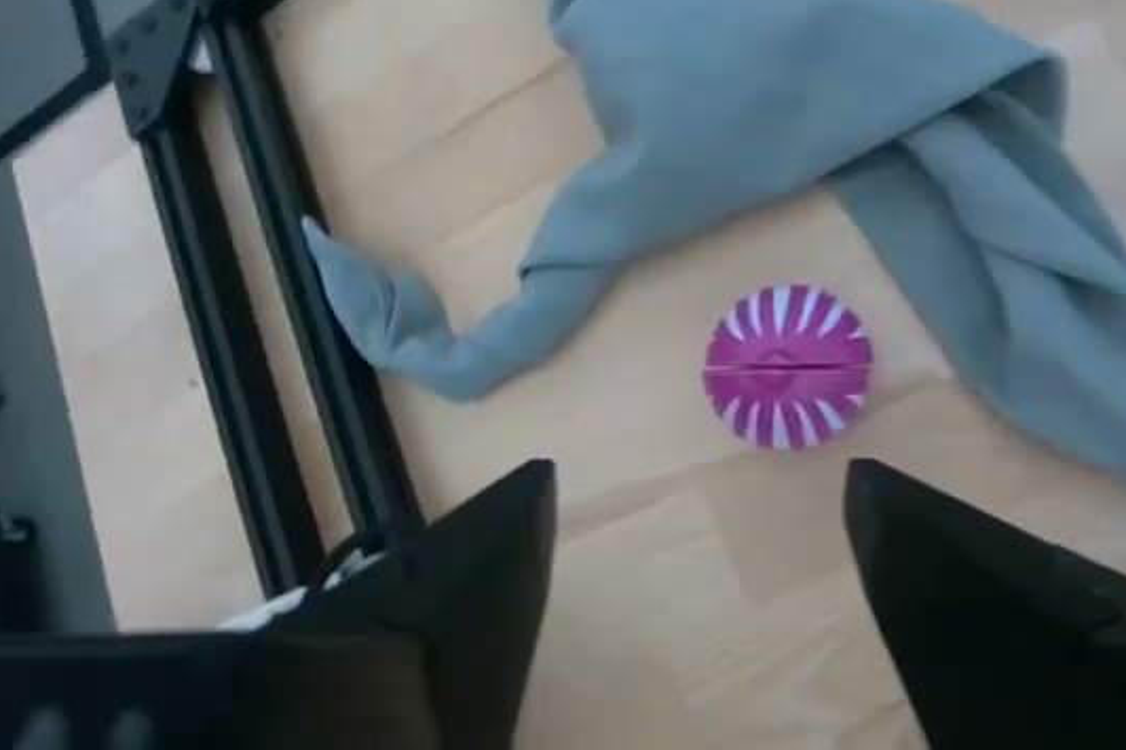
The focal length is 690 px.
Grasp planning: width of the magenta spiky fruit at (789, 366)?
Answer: 52 mm.
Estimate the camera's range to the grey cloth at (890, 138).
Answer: 222 mm.
